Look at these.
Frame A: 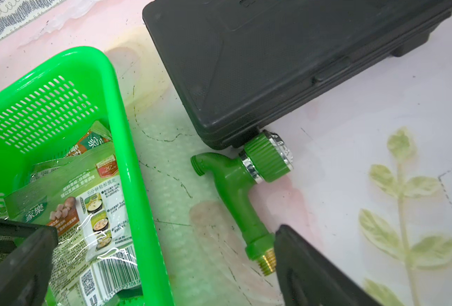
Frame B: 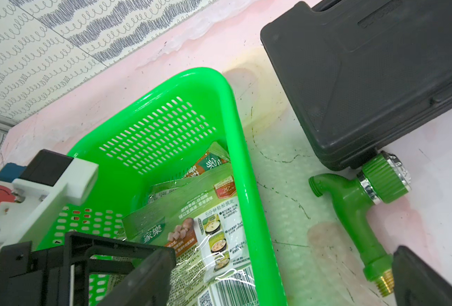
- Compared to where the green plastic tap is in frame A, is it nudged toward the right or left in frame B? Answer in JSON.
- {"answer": "right"}
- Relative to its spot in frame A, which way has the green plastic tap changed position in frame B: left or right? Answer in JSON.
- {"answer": "right"}
